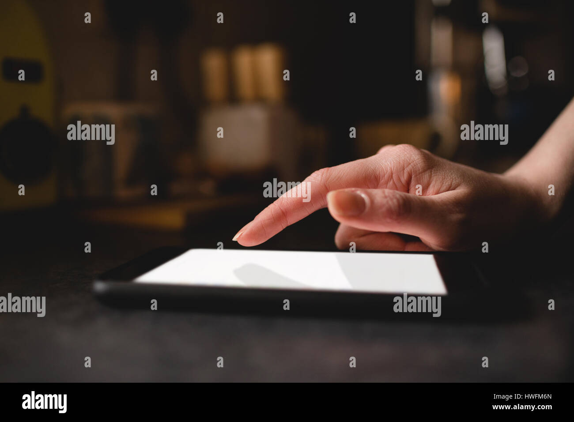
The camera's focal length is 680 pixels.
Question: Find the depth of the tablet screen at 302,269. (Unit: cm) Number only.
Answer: 34.5

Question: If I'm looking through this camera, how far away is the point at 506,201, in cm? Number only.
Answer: 42.5

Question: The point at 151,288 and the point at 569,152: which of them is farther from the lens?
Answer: point at 569,152

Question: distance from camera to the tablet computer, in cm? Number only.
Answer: 32.2

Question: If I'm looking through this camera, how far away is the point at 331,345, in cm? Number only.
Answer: 28.3

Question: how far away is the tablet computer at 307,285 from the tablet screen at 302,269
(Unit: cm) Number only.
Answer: 2.4

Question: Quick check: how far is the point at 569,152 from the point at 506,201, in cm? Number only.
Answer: 9.3

